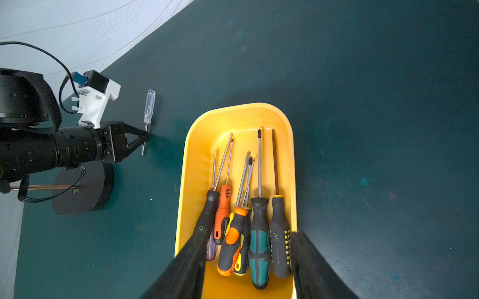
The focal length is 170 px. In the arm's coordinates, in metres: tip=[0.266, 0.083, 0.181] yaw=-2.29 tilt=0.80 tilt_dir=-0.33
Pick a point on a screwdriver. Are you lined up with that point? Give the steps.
Screwdriver: at (280, 224)
Spot straight below the gripper: (286, 215)
Error right in the image ≈ -0.007 m
Error up in the image ≈ -0.012 m
Image right, in the arm's axes = (cos(yaw), sin(yaw)) = (cos(-2.29), sin(-2.29)) = (-0.659, -0.752)
Image up, in the arm's axes = (-sin(yaw), cos(yaw)) = (0.752, -0.659)
Move = error right × image right + error up × image up = -0.007 × (-0.659, -0.752) + (-0.012) × (0.752, -0.659) = (-0.004, 0.013) m
Goal = tip + move = (0.266, 0.083) + (-0.004, 0.013) = (0.262, 0.096) m
Length of the move = √((-0.004)² + 0.013²) = 0.014 m
Lined up (within 0.02 m)? 0.014 < 0.02, so yes
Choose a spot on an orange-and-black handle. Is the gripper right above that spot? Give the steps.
Orange-and-black handle: at (222, 220)
Spot straight below the gripper: (286, 215)
Error right in the image ≈ -0.098 m
Error up in the image ≈ -0.010 m
Image right, in the arm's axes = (cos(yaw), sin(yaw)) = (cos(-2.29), sin(-2.29)) = (-0.659, -0.752)
Image up, in the arm's axes = (-sin(yaw), cos(yaw)) = (0.752, -0.659)
Move = error right × image right + error up × image up = -0.098 × (-0.659, -0.752) + (-0.010) × (0.752, -0.659) = (0.057, 0.080) m
Goal = tip + move = (0.266, 0.083) + (0.057, 0.080) = (0.323, 0.163) m
Length of the move = √(0.057² + 0.080²) = 0.098 m
Lined up (within 0.02 m)? 0.098 ≥ 0.02, so no
